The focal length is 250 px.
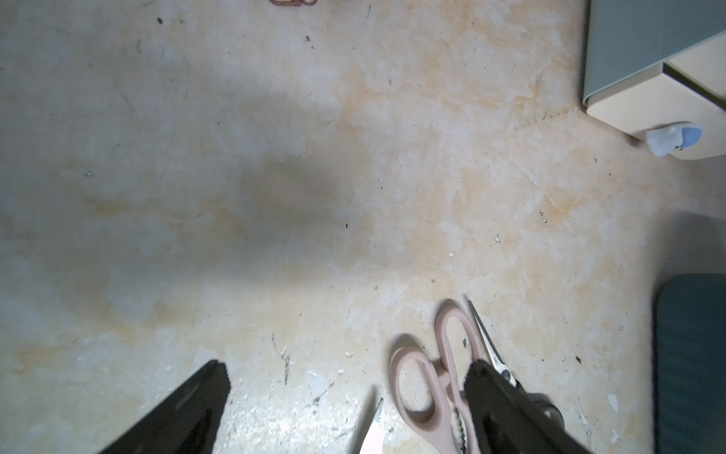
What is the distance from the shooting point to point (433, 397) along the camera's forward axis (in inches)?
6.96

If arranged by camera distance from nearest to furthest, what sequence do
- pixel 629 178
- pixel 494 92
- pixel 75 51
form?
pixel 75 51 → pixel 494 92 → pixel 629 178

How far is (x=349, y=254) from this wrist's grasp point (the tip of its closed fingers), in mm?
79

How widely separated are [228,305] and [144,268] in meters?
0.046

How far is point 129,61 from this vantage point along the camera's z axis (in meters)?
0.137

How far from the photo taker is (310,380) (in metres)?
0.155

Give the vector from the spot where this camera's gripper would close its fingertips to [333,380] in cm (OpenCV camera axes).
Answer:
(-1.3, 3.9, 6.4)

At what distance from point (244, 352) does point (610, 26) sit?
378mm

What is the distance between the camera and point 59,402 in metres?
0.121

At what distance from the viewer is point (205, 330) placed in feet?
0.461

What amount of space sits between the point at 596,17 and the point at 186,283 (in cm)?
39.3

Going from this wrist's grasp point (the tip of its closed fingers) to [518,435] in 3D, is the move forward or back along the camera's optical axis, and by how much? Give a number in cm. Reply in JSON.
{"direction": "back", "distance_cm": 2.8}

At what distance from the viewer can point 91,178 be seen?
12.9 centimetres

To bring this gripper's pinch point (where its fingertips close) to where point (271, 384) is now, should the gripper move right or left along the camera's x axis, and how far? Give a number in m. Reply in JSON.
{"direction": "left", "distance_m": 0.049}

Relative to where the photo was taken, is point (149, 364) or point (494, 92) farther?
point (494, 92)

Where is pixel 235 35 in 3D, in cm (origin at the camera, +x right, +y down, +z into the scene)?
(-7.2, -10.9, 15.3)

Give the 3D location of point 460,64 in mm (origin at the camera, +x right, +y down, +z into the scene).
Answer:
(84, -121, 201)

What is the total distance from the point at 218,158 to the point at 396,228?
118 mm

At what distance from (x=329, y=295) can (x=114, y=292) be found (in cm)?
11.2

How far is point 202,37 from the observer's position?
148mm

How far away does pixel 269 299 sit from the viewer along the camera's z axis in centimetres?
15.1

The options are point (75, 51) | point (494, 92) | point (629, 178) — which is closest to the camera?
point (75, 51)

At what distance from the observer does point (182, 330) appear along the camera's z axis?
0.137 m

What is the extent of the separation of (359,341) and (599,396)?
0.235 metres

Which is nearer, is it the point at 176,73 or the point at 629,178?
the point at 176,73

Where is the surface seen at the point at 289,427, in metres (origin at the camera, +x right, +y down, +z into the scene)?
(-0.038, 0.111, 0.150)

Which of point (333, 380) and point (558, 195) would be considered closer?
point (333, 380)
